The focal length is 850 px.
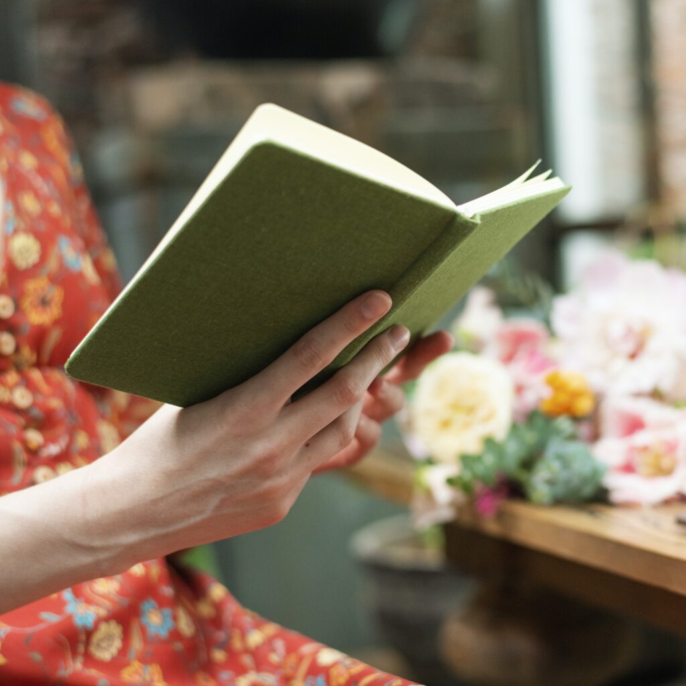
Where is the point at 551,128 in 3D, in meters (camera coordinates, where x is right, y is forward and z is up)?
(0.61, 2.47, 0.63)

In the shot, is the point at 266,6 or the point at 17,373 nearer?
the point at 17,373

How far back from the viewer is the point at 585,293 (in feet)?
3.20

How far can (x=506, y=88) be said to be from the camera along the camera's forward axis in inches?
95.9

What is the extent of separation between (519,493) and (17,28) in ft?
4.30

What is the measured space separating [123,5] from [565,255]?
153cm

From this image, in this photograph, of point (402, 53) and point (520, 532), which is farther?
point (402, 53)

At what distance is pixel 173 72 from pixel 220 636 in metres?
1.72

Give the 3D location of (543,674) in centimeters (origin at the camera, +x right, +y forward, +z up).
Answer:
(28, 116, -46)

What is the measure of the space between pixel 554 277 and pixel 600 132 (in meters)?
0.43

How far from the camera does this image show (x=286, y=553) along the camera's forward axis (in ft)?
7.05

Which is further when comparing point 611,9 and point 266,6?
point 611,9

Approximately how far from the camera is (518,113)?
2398 millimetres

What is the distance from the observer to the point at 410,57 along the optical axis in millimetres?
2633

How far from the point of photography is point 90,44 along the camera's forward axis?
8.34ft

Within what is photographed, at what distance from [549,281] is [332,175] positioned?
2.09 meters

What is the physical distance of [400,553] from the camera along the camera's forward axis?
1.87 metres

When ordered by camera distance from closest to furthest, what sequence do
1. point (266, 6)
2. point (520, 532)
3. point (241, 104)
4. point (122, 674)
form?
1. point (122, 674)
2. point (520, 532)
3. point (266, 6)
4. point (241, 104)

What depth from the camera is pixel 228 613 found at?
30.2 inches

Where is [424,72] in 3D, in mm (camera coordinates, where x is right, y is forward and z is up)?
(225, 2340, 750)

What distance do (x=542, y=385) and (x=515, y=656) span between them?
417 mm

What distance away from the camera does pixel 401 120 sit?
2217 millimetres

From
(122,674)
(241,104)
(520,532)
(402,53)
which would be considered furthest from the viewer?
(402,53)
